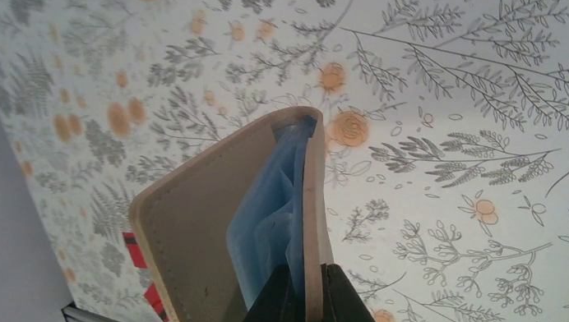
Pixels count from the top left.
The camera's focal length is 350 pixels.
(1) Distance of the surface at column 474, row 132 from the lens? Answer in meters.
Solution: Depth: 0.209 m.
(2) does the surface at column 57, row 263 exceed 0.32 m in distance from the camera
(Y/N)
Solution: Y
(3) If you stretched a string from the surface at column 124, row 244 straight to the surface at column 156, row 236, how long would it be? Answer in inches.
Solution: About 18.8 in.
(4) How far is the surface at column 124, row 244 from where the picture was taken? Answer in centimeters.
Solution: Roughly 51.1 cm.
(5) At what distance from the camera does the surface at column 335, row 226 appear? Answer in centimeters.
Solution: 29.2 cm.
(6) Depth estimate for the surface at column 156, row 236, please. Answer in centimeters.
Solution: Around 8.6 cm.
